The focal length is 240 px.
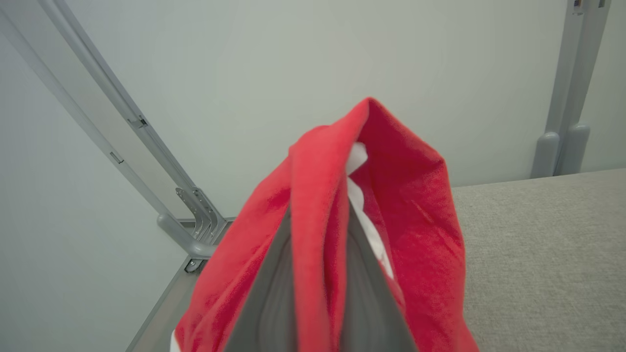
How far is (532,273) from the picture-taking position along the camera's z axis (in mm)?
186

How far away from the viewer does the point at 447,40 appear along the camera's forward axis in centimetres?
42.1

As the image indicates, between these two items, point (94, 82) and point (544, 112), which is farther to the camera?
point (94, 82)

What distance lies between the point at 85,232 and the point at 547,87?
3.253 feet

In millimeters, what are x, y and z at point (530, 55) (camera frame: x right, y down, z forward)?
(385, -199, 403)

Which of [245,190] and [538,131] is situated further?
[245,190]

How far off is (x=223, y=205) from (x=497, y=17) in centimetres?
85.6

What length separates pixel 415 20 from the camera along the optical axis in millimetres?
414

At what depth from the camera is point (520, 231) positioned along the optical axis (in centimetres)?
22.0

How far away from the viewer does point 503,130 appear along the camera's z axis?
0.489 meters

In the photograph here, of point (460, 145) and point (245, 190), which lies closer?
point (460, 145)

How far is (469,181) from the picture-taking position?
0.573 m

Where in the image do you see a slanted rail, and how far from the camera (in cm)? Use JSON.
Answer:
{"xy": [135, 120], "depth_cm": 66.1}

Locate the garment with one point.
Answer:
(318,195)

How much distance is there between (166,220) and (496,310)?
754mm

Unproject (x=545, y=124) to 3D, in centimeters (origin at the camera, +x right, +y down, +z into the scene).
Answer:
(47.0, -8.8, 46.4)

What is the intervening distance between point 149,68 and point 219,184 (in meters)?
0.371

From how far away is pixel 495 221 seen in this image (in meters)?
0.240

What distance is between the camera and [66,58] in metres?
0.547
